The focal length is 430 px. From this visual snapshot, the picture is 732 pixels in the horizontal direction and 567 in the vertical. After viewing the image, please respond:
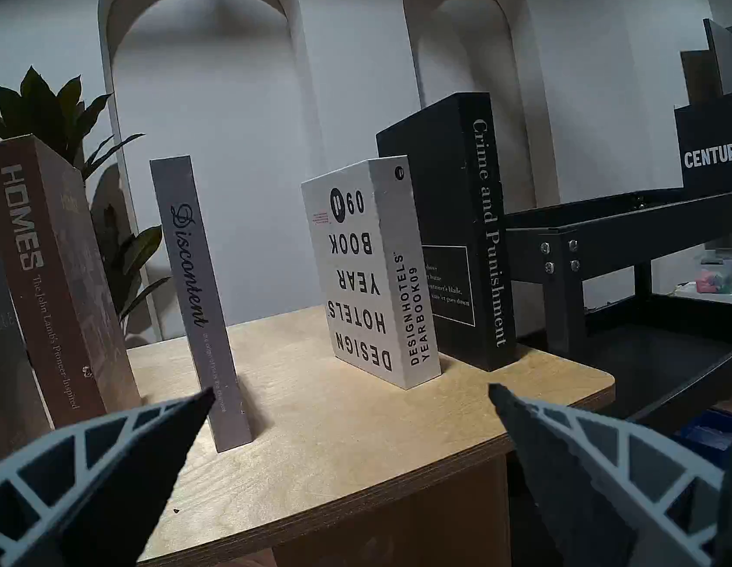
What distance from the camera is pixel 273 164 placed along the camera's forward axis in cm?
184.5

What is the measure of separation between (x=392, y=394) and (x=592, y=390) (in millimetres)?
176

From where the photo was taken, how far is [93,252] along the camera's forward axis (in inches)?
16.11

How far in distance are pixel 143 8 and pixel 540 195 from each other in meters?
2.181

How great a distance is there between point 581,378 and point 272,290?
5.376 feet

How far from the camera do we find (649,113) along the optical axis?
2.812 meters

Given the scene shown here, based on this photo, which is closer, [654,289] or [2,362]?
[2,362]

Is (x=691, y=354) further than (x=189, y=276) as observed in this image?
Yes

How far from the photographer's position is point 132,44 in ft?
5.201

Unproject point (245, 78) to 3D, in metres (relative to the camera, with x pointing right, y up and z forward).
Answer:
(-0.523, 0.895, 1.770)

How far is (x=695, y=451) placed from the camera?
68.8 cm

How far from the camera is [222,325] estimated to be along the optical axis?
0.333 m

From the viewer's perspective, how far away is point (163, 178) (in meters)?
0.306

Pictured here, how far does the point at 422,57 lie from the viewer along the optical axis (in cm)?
209.1

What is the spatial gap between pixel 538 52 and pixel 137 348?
7.740 feet

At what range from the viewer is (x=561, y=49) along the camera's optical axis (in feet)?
7.167

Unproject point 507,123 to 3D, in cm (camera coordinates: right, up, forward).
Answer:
(79.7, 89.9, 231.4)

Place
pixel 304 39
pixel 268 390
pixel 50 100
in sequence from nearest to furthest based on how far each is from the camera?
pixel 268 390, pixel 50 100, pixel 304 39

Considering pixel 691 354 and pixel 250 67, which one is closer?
pixel 691 354

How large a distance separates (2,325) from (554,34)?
2.674 metres

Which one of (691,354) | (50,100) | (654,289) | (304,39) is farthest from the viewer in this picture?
(654,289)

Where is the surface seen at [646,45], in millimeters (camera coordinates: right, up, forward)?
(2080, 1753, 2777)

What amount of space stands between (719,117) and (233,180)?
1.663m
